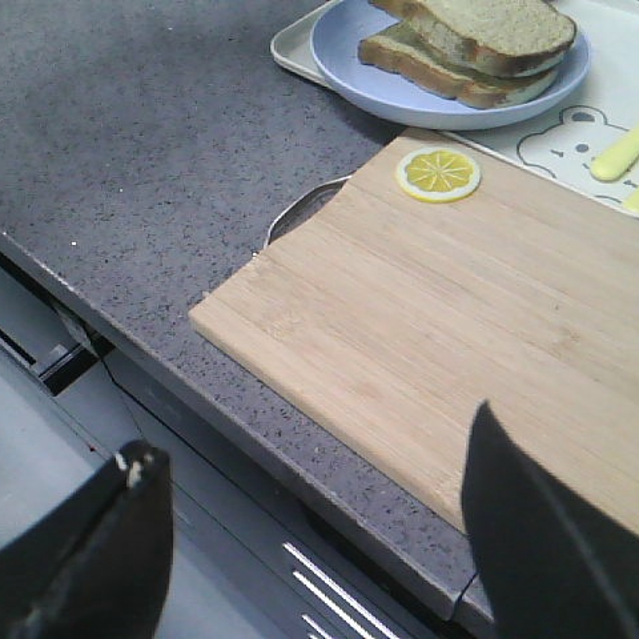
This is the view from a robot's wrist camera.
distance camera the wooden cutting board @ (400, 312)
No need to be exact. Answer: ~392 millimeters.
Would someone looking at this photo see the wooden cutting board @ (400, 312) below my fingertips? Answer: No.
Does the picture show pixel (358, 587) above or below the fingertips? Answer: Below.
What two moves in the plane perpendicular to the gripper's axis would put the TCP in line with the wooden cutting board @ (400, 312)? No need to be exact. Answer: Right: 55 millimeters, down: 71 millimeters.
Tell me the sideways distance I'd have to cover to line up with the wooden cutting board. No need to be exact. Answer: Right: 55 millimeters.
